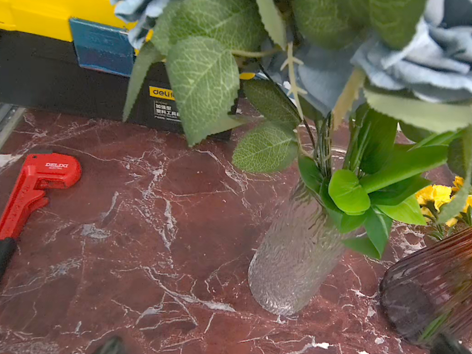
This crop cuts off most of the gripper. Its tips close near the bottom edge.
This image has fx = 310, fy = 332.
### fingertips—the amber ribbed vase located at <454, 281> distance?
11.7 inches from the fingertips.

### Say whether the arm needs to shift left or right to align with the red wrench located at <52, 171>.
I'd say left.

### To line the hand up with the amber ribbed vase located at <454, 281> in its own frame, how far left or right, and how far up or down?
Move the gripper 7.3 inches to the right and 6.0 inches down.

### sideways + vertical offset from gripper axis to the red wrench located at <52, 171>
The alignment correction needed for the red wrench located at <52, 171> in gripper coordinates is 10.8 inches to the left and 3.1 inches down.

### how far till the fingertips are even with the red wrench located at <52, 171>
That'd be 10.7 inches.

